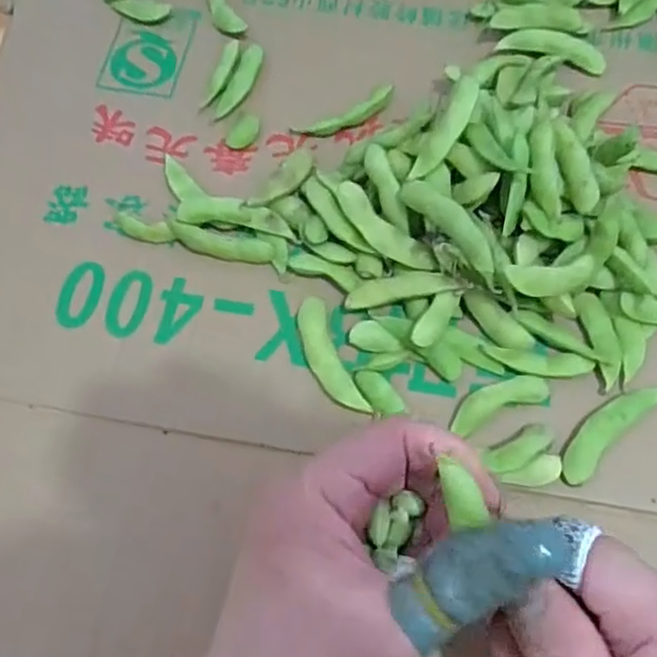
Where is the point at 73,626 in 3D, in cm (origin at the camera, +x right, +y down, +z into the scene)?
(-10.1, 11.8, 26.4)

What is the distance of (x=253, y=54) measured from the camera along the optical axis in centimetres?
37.1

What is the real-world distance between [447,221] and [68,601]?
0.720ft

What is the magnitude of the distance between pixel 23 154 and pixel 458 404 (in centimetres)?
25.3

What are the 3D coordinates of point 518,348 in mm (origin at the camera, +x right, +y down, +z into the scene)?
(85, 9, 301)

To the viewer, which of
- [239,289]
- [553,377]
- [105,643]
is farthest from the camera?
[239,289]

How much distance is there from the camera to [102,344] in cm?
31.4

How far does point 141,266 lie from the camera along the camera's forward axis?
12.96 inches

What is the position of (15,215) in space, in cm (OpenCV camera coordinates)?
(-15.4, -5.5, 33.8)

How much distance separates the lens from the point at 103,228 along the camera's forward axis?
1.109 feet

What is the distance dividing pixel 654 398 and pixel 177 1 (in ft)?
1.078

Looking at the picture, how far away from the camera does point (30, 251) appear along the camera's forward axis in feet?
1.083

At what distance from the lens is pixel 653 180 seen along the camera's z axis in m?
0.338

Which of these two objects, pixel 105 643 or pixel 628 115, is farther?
pixel 628 115

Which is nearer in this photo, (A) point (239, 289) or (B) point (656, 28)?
(A) point (239, 289)

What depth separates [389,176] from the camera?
30.8cm

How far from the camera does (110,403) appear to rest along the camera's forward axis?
30.1cm

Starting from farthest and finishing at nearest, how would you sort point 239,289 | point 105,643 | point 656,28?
point 656,28 → point 239,289 → point 105,643

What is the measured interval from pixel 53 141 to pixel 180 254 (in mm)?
97

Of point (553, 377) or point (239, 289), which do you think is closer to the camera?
point (553, 377)

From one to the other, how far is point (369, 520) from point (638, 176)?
0.227m

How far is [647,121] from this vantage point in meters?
0.355

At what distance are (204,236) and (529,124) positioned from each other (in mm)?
157
